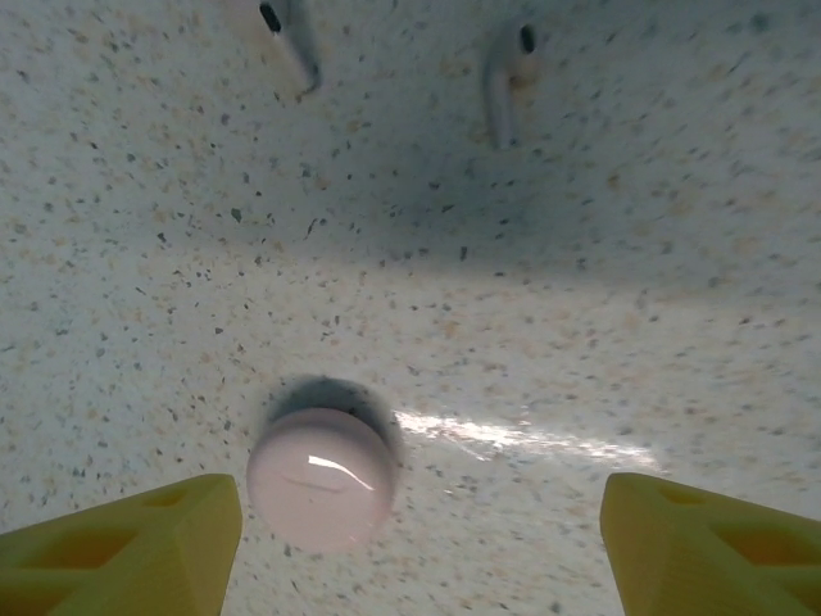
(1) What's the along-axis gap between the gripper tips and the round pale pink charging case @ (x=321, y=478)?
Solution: 47 millimeters.
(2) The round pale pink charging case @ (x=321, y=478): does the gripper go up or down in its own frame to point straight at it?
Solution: Down.
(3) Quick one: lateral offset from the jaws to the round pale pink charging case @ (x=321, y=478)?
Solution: 29 millimeters to the left.
